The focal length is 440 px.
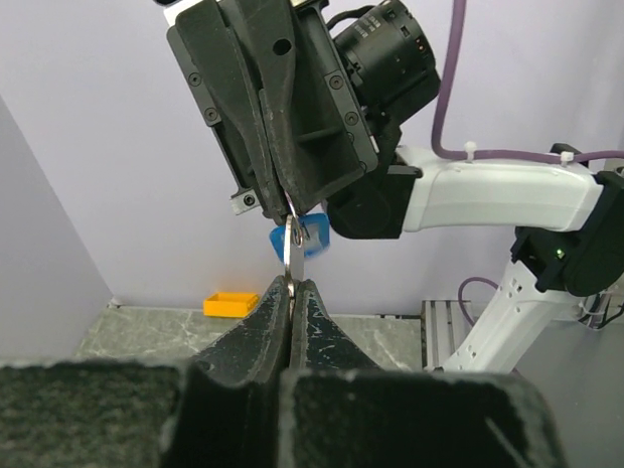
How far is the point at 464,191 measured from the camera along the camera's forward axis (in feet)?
1.128

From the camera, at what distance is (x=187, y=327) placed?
906 millimetres

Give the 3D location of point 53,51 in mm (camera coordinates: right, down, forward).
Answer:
(-408, -288, 685)

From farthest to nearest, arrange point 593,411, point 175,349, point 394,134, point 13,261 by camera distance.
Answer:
point 175,349
point 13,261
point 593,411
point 394,134

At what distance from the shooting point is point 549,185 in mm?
358

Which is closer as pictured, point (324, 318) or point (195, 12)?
point (324, 318)

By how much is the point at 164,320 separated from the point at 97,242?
220 millimetres

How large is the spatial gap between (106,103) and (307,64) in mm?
643

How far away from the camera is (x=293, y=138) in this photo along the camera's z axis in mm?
155

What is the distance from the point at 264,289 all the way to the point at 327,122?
75.9cm

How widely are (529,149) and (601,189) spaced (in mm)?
339

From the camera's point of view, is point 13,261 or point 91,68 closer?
point 91,68

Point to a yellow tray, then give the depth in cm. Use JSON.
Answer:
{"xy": [230, 305], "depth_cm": 89.7}

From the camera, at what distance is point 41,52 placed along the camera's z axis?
68.8 cm

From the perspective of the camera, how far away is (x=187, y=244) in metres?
0.890

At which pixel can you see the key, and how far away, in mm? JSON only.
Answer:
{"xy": [293, 257], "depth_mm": 137}

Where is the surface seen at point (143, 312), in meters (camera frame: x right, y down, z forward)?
(-0.373, 0.174, 0.961)

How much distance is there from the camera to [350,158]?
20.4 centimetres

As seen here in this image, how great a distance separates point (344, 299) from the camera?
2.986 ft
